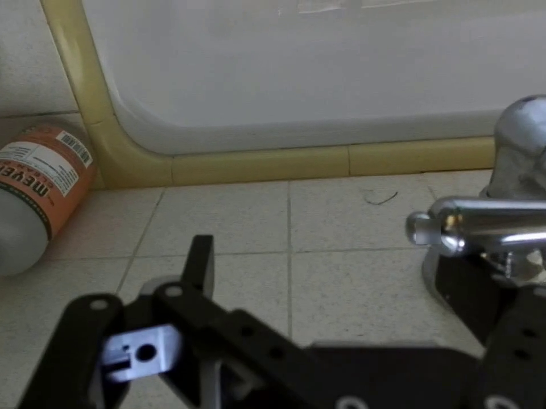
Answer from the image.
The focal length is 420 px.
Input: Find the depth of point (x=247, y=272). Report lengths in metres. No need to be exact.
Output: around 0.27 m
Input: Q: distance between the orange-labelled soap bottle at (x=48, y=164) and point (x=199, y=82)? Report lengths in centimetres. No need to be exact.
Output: around 16 cm
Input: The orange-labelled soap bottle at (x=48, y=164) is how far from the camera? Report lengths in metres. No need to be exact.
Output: around 0.28 m
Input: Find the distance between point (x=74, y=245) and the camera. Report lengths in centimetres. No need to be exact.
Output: around 30 cm
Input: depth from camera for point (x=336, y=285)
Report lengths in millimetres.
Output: around 253 mm
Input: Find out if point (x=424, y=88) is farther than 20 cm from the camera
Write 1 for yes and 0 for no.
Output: 1
